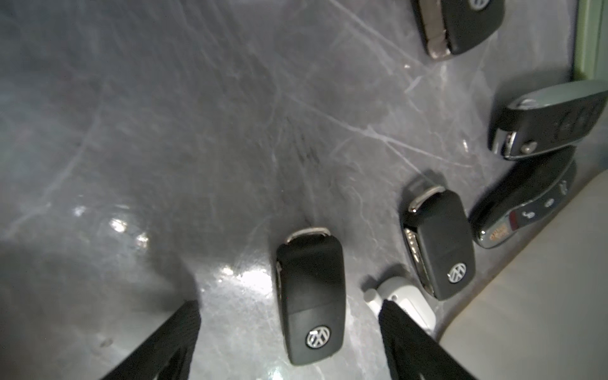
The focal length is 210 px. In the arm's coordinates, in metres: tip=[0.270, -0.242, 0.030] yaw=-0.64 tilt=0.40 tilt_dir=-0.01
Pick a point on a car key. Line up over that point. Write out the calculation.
Car key: pixel (308, 289)
Where the gripper would land: (291, 305)
Gap right in the image: about 0.007 m
Gap up in the image: about 0.007 m
Image right, in the arm's axes = (cos(yaw), sin(yaw)) = (cos(-0.64), sin(-0.64)) = (0.802, -0.597)
Image up, in the arm's axes = (-sin(yaw), cos(yaw)) = (0.597, 0.802)
Move = gap right * image right + gap up * image up = 0.007 * (0.802, -0.597) + 0.007 * (0.597, 0.802) = (0.010, 0.001) m
New position = tip + move = (0.270, -0.242) + (0.010, 0.001) = (0.280, -0.241) m
Length of the move = sqrt(0.010^2 + 0.001^2) = 0.010 m
Lined up to begin with (within 0.02 m)? 0.010 < 0.02, so yes
